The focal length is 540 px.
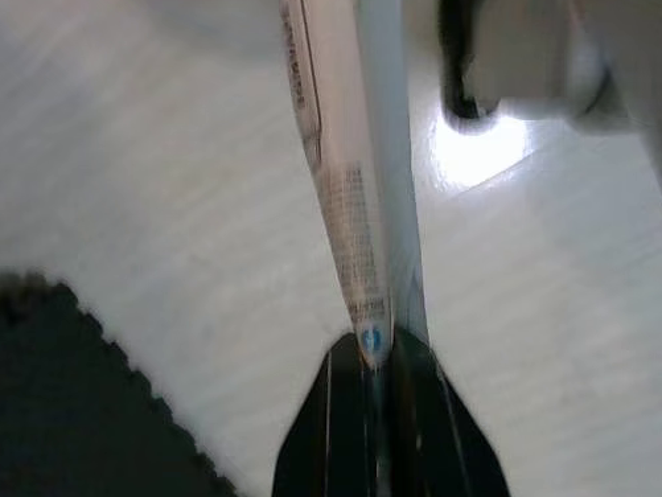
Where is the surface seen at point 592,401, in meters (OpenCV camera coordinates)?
(0.323, 0.189, 0.658)

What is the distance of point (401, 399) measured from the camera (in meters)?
0.09

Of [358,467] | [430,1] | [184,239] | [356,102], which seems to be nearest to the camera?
[358,467]

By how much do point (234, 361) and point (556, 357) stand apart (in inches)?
15.70

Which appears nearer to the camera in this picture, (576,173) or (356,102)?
(356,102)

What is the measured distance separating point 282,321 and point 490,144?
31.9cm

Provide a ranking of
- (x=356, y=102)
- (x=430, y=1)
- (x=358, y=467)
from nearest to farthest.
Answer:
(x=358, y=467)
(x=356, y=102)
(x=430, y=1)

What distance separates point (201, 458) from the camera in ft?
2.45

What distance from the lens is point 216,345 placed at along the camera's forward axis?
683 millimetres

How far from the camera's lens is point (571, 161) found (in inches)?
21.30

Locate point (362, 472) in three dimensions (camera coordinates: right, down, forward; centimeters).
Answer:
(0.4, 3.0, 7.1)

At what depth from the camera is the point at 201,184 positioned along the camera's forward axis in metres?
0.59

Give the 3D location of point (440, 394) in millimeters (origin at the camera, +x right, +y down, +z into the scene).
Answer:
(17, 23, 84)

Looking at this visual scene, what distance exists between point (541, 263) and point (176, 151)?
0.42m

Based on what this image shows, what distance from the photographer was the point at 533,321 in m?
0.62

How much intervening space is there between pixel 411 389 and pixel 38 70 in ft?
2.07

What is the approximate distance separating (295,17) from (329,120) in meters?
0.02

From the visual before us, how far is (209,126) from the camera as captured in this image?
561mm

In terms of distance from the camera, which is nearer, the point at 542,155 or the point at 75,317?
the point at 542,155

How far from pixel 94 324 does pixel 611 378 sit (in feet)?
2.11

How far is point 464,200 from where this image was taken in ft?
1.87

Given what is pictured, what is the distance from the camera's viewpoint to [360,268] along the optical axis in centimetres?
9.8
